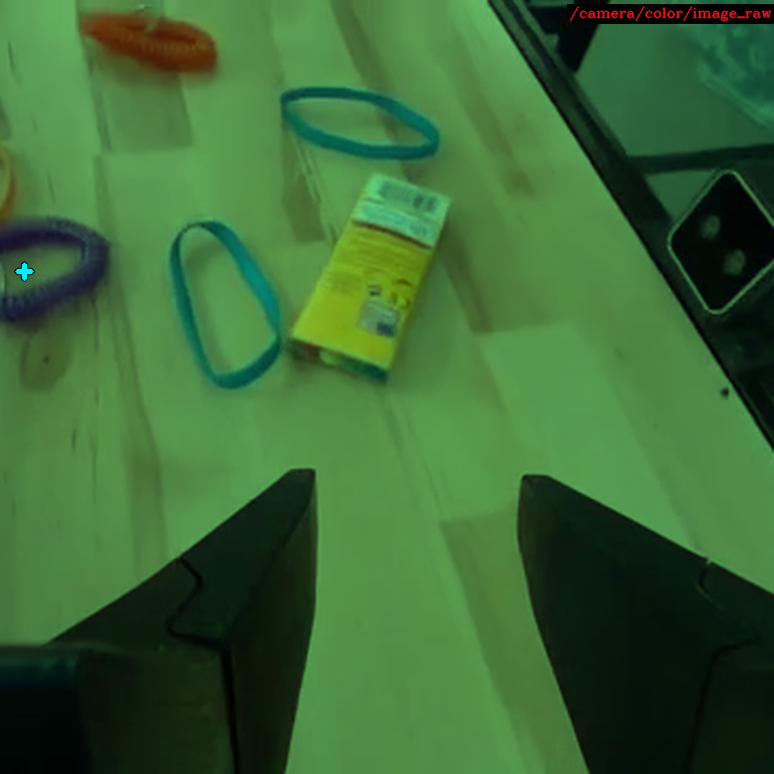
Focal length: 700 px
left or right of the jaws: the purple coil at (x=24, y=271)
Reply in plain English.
Left.
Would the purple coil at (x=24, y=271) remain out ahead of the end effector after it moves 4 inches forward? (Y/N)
Y.
